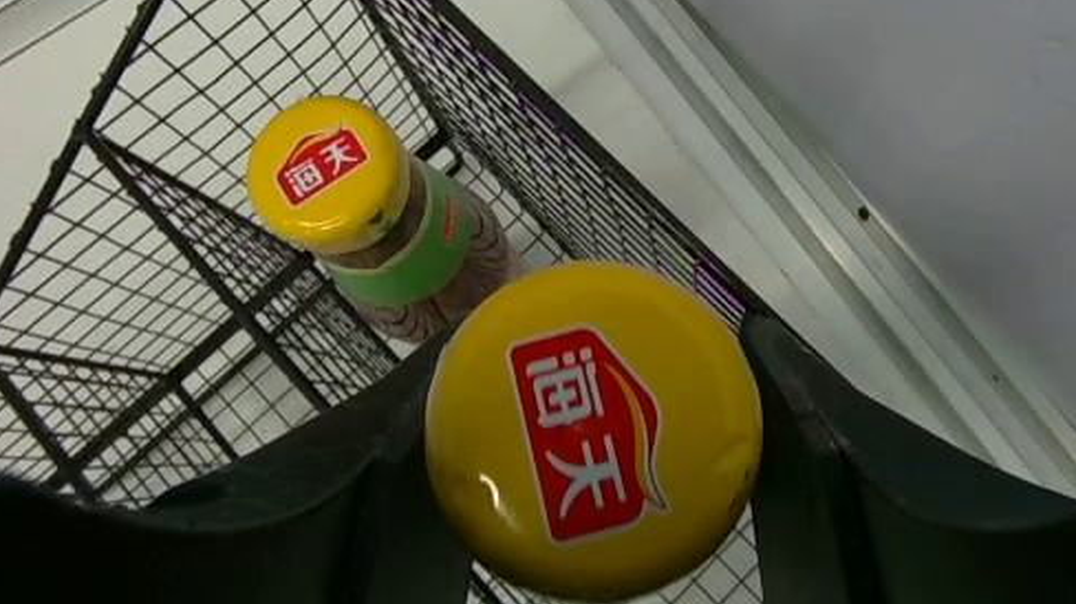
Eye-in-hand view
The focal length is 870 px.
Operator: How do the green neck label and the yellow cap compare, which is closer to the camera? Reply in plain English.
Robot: The yellow cap is nearer.
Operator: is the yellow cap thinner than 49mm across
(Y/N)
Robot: Y
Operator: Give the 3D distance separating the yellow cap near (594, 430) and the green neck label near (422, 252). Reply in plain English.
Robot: About 133mm, straight-line.
